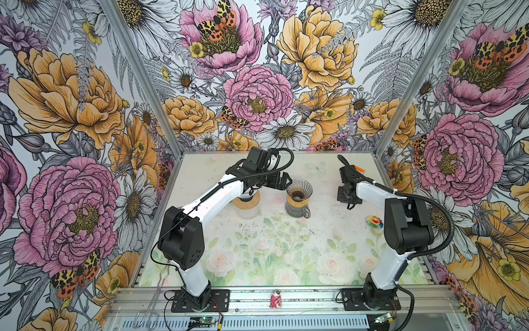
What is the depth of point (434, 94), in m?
0.856
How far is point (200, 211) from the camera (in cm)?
49.1
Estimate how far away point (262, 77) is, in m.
0.945
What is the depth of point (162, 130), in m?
1.099
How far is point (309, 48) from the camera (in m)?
0.858
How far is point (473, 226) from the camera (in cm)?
69.9
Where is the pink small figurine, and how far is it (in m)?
(276, 300), 0.717 m
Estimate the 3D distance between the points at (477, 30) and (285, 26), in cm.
63.3
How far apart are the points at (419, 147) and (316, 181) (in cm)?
48.5
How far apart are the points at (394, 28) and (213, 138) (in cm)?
97.2
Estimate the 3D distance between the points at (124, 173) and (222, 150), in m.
0.553
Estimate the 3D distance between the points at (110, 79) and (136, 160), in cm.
31.6
